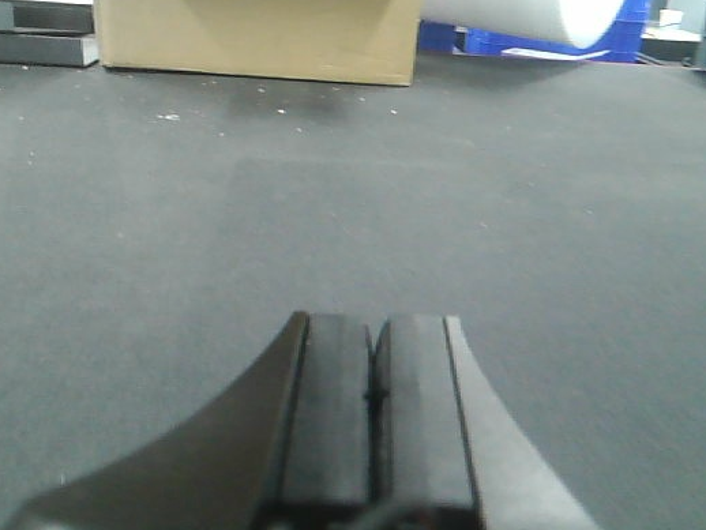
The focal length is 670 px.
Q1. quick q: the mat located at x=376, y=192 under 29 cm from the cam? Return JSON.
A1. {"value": false}

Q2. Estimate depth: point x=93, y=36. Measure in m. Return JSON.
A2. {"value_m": 0.958}

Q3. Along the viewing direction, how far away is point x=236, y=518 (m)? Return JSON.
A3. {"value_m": 0.062}

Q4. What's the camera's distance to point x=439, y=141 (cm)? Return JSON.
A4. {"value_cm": 74.2}

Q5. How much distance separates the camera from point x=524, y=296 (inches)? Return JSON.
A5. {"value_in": 17.0}

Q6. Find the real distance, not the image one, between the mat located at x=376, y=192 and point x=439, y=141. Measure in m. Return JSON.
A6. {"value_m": 0.194}

